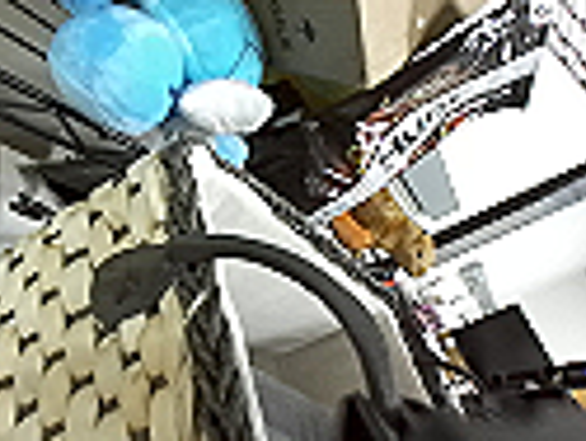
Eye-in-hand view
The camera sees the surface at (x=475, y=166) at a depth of 1.296 m.
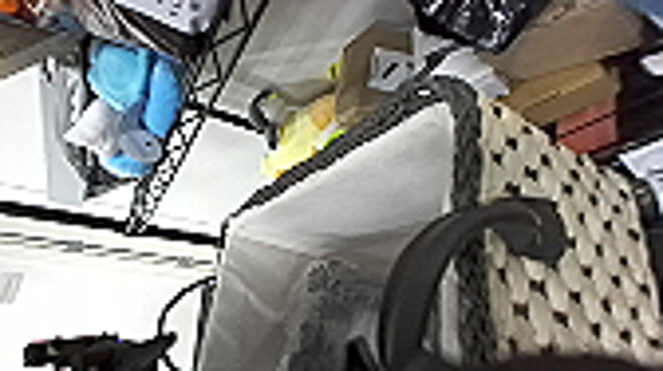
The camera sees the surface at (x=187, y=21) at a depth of 0.243 m.
